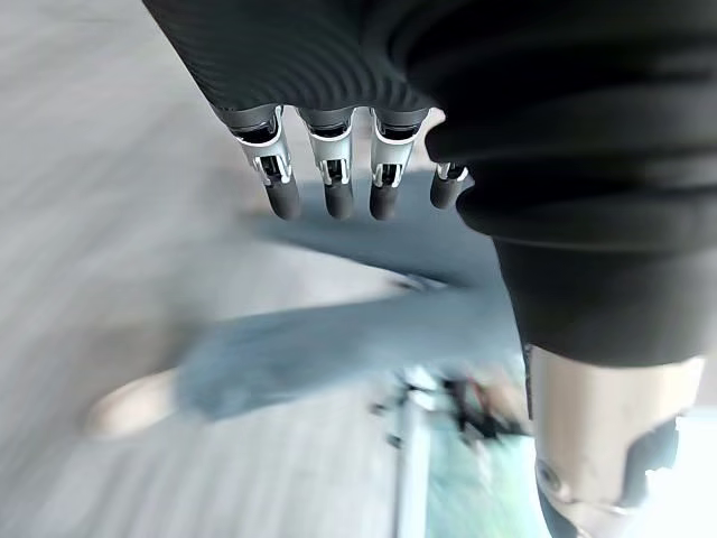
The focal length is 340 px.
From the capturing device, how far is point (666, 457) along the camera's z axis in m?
0.08

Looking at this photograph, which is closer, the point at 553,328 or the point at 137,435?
the point at 553,328

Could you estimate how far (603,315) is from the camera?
70mm

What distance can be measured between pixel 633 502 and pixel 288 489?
942mm

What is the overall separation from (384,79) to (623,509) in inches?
4.72

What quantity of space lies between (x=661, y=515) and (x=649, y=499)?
0.10 metres

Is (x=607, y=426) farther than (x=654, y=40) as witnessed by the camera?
Yes

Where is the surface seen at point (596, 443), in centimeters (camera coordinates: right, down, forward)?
(5.5, 3.9, 8.2)

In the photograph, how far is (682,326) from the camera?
66mm

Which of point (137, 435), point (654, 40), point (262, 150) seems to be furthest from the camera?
point (137, 435)

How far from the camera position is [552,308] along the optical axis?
77 millimetres

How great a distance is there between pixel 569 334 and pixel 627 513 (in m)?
0.05

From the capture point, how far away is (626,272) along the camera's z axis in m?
0.06

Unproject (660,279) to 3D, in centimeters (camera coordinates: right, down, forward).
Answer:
(5.4, 0.0, 6.3)

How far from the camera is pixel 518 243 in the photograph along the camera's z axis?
0.250ft

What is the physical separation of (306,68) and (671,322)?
9.2cm

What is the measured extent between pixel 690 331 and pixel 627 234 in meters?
0.03

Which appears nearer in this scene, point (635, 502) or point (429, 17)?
point (429, 17)

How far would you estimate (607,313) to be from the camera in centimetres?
6.9

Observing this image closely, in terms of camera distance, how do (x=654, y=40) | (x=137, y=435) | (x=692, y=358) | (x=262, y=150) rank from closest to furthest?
(x=654, y=40), (x=692, y=358), (x=262, y=150), (x=137, y=435)

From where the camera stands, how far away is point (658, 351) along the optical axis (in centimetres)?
6.8

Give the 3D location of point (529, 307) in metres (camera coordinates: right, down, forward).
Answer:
(0.039, 0.007, 0.082)

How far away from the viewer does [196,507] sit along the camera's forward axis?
27.17 inches
